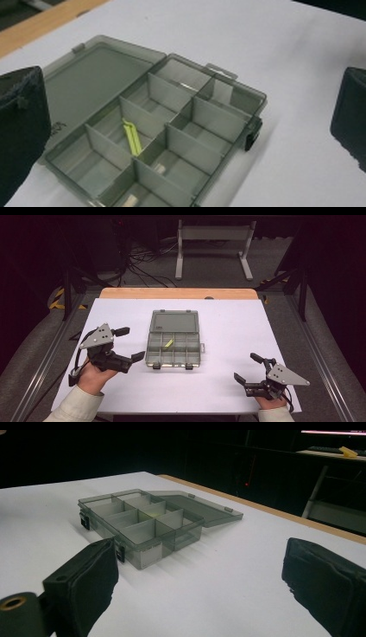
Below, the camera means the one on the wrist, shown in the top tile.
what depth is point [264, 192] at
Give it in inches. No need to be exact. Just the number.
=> 11
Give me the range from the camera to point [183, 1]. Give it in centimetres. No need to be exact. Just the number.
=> 56
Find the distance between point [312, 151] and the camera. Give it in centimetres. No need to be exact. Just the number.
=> 33
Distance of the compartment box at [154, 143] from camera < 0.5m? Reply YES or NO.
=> YES
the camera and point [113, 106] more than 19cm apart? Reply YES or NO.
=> YES
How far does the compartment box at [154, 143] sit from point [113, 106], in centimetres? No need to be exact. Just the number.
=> 7
